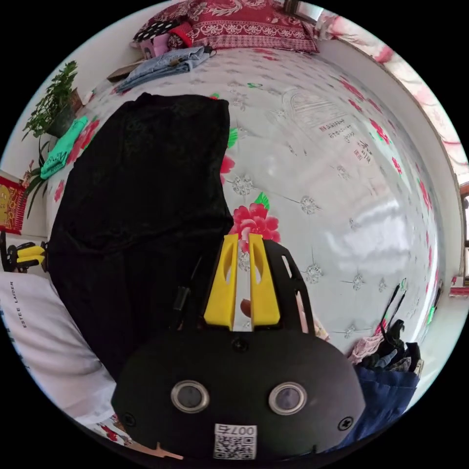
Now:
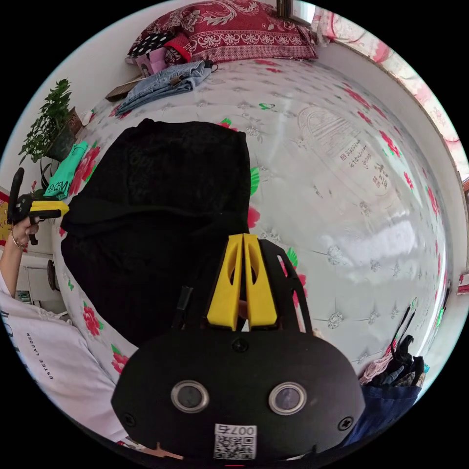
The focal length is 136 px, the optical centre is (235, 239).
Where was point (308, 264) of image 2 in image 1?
[280, 209]
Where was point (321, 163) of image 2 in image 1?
[298, 129]
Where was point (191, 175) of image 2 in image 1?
[177, 133]
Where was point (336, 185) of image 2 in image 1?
[312, 148]
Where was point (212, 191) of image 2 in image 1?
[194, 144]
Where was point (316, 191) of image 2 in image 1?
[291, 150]
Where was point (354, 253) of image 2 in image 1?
[331, 208]
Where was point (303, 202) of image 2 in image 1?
[277, 156]
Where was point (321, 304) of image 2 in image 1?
[296, 252]
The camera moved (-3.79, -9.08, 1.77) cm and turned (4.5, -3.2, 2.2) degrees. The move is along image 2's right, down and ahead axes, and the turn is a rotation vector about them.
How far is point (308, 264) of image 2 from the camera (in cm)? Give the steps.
Same point in image 1: (280, 209)
Lens distortion: too large to triangulate
Depth ≈ 23.9 cm
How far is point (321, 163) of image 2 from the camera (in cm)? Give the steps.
Same point in image 1: (298, 129)
Lens distortion: too large to triangulate
Depth ≈ 27.2 cm
